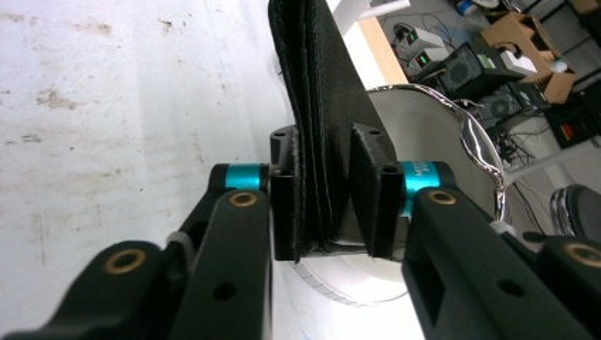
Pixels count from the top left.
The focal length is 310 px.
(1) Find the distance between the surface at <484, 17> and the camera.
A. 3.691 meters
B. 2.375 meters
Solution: B. 2.375 meters
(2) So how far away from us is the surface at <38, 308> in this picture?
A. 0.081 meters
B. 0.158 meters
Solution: B. 0.158 meters
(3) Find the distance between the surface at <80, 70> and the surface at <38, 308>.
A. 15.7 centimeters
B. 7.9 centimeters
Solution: A. 15.7 centimeters
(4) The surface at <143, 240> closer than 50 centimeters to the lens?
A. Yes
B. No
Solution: A. Yes
